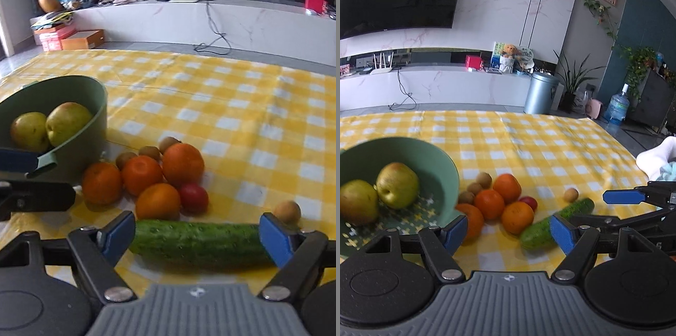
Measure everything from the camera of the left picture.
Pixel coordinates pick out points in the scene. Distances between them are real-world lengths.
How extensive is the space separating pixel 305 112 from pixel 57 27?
7.245 feet

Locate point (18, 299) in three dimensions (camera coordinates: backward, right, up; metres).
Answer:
(-0.052, -0.037, -0.032)

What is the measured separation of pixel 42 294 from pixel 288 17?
173.5 centimetres

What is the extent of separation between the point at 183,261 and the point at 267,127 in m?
0.24

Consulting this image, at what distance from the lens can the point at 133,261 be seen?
242 millimetres

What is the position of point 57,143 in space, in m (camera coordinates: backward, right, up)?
(-0.330, -0.144, 0.030)

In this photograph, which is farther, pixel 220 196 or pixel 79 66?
pixel 79 66

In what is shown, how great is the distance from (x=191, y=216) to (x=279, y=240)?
17.4 cm

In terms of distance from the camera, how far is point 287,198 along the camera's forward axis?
0.27 metres

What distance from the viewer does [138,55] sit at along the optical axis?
0.60 metres

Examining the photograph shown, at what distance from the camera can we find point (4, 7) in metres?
1.99

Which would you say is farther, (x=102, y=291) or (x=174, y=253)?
(x=174, y=253)

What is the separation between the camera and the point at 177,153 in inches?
11.07

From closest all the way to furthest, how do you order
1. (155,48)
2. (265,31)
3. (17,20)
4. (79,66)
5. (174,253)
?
1. (174,253)
2. (79,66)
3. (265,31)
4. (155,48)
5. (17,20)

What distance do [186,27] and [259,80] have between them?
142.5cm

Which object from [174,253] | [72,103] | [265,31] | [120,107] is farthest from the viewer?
[265,31]

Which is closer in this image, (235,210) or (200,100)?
(235,210)

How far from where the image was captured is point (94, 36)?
1.90m

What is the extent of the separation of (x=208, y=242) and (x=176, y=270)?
0.04 metres

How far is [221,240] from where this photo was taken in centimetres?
20.8

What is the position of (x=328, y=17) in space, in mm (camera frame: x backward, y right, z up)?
(-1211, 947, 901)

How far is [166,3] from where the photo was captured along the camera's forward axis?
1.59 metres

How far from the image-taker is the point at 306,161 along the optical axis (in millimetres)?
304
